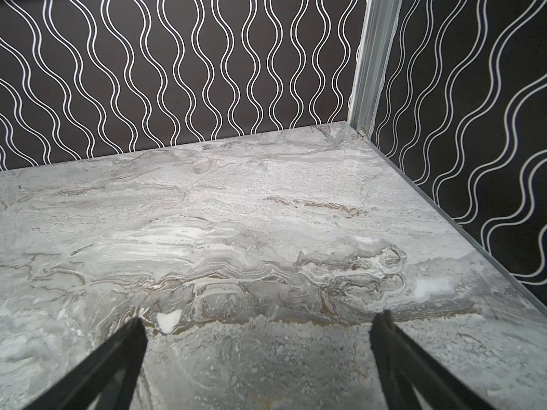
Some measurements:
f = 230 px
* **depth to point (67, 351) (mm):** 174
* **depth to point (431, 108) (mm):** 328
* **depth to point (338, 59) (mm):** 415
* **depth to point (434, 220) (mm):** 263
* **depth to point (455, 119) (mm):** 297
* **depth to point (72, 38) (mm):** 326
